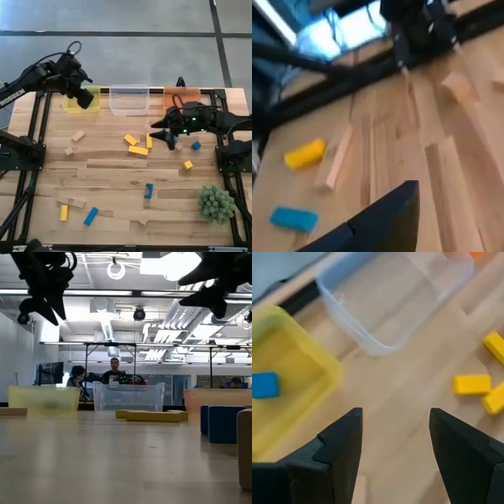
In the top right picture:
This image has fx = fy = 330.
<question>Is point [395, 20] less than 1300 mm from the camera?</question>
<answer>Yes.</answer>
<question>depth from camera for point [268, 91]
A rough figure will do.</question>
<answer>Approximately 753 mm.</answer>
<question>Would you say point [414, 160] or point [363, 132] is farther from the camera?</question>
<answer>Point [363, 132].</answer>
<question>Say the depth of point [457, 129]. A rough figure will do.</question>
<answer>Approximately 459 mm.</answer>
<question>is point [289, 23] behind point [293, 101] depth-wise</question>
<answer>Yes.</answer>
